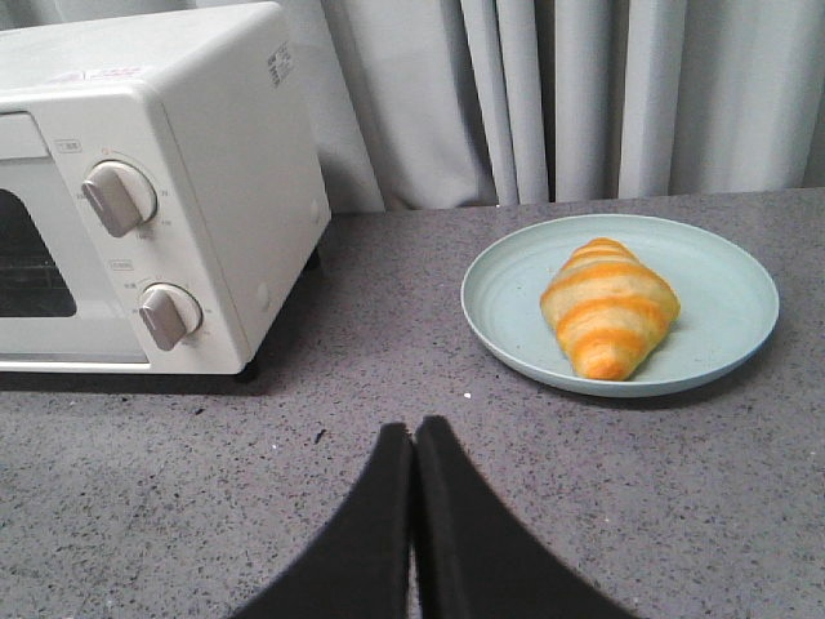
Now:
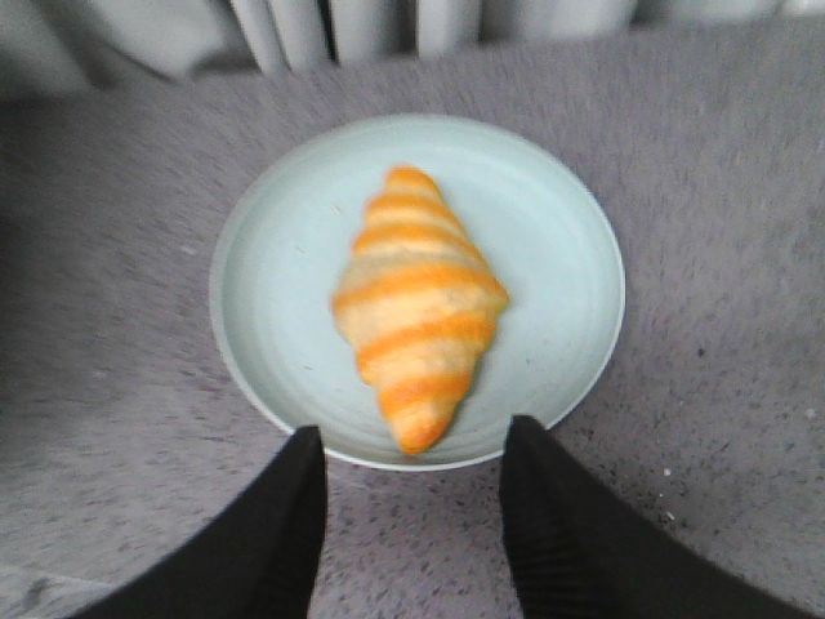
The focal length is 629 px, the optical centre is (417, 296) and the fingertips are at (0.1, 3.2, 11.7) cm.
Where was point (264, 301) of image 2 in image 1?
[492, 308]
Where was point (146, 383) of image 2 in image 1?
[406, 345]
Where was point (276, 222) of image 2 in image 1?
[505, 269]
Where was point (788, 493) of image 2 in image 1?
out of view
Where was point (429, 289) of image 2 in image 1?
[616, 275]
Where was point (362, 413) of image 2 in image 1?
[557, 370]
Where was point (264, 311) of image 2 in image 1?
[491, 313]
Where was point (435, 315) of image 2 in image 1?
[619, 294]
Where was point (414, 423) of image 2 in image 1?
[598, 360]
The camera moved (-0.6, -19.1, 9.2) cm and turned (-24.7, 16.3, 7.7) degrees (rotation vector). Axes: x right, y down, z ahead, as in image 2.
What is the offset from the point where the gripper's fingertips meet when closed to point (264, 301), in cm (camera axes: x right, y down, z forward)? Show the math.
In image 1: (492, 308)
Lens distortion: small
Corrected for the turn = (492, 308) rotated by (24.7, -16.3, -7.7) degrees = (289, 20)
Disparity in y = 20 − 301 = -281 px
Pixels from centre = 20 − 296 = -276 px
Depth = (focal length × move down − pixels from centre × move ahead) ÷ disparity = (629 × (-19.1) − (-276) × 9.2) ÷ (-281) = (-12013.9 − (-2539.2)) ÷ (-281) = -9474.7 ÷ (-281) = 33.7 cm
Right of the camera = (x − centre x) × depth ÷ focal length = (264 − 417) × 33.7 ÷ 629 = -8.2 cm
Down from the camera = (y − centre y) × depth ÷ focal length = (301 − 296) × 33.7 ÷ 629 = 0.3 cm
Offset = (right, down, depth) − fingertips = (-8.2, 0.3, 33.7) − (0.1, 3.2, 11.7) = (-8.3, -2.9, 22.0) cm
Between the fingers? no
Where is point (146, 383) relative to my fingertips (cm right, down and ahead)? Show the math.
In image 1: (406, 345)
Lens distortion: small
Corrected for the turn = (406, 345) rotated by (24.7, -16.3, -7.7) degrees = (200, 73)
Disparity in y = 73 − 383 = -310 px
Pixels from centre = 73 − 296 = -223 px
Depth = (focal length × move down − pixels from centre × move ahead) ÷ disparity = (629 × (-19.1) − (-223) × 9.2) ÷ (-310) = (-12013.9 − (-2051.6)) ÷ (-310) = -9962.3 ÷ (-310) = 32.1 cm
Right of the camera = (x − centre x) × depth ÷ focal length = (146 − 417) × 32.1 ÷ 629 = -13.8 cm
Down from the camera = (y − centre y) × depth ÷ focal length = (383 − 296) × 32.1 ÷ 629 = 4.4 cm
Offset = (right, down, depth) − fingertips = (-13.8, 4.4, 32.1) − (0.1, 3.2, 11.7) = (-13.9, 1.2, 20.4) cm
Between the fingers? no
